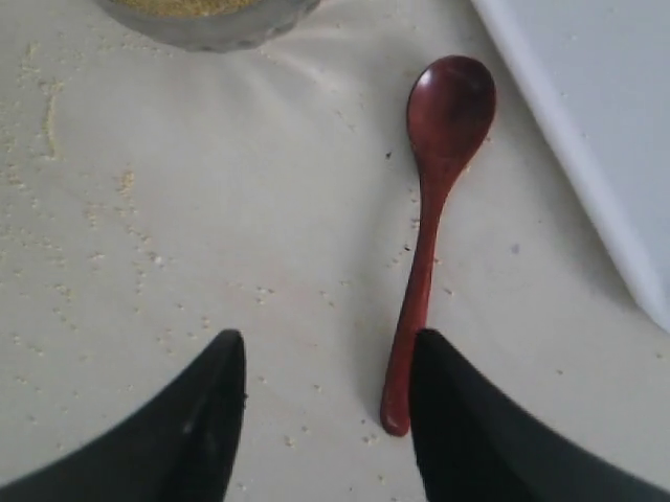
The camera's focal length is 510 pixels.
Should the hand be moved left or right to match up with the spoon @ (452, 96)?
Right.
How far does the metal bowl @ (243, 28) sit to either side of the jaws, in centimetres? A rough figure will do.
Left by 3 cm.
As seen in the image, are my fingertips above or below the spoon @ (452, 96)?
Below.
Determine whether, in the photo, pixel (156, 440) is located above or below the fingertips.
Below.
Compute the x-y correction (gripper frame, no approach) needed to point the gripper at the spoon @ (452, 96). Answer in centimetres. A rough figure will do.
Right by 6 cm; up by 4 cm.
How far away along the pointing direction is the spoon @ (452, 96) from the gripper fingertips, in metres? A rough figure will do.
Approximately 0.15 m.
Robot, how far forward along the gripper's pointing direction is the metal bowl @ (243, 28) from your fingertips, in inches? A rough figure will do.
Approximately 5 in.
